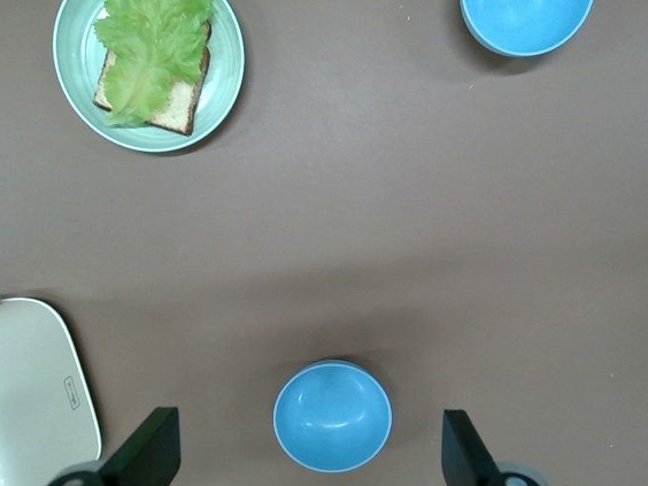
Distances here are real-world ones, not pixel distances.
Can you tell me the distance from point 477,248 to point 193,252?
332 millimetres

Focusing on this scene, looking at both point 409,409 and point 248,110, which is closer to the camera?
point 248,110

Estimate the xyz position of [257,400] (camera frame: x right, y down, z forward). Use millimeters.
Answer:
(-82, 196, 552)

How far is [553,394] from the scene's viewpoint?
541mm

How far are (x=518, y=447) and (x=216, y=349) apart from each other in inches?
15.84

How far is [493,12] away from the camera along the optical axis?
46.5cm

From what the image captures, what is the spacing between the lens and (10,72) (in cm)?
49.9

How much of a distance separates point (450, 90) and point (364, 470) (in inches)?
18.76

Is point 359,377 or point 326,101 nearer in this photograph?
point 326,101

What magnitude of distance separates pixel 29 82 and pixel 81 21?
3.53 inches

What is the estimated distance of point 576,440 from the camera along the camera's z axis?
550mm

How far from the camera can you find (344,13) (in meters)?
0.480

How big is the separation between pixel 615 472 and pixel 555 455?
0.278 ft

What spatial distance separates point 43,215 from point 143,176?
0.127m

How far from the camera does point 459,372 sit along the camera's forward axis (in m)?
0.540

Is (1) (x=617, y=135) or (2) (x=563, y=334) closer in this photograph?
(1) (x=617, y=135)

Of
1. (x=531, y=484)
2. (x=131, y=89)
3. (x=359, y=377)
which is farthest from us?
(x=359, y=377)

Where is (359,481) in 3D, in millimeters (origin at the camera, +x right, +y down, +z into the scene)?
(46, 310, 567)

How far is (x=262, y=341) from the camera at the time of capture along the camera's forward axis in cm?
54.0

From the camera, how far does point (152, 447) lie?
5.12 inches

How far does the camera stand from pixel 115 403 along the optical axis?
0.558 m

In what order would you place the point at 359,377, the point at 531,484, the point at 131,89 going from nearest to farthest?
the point at 531,484
the point at 131,89
the point at 359,377

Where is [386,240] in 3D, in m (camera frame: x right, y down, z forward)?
(0.073, -0.003, 0.517)
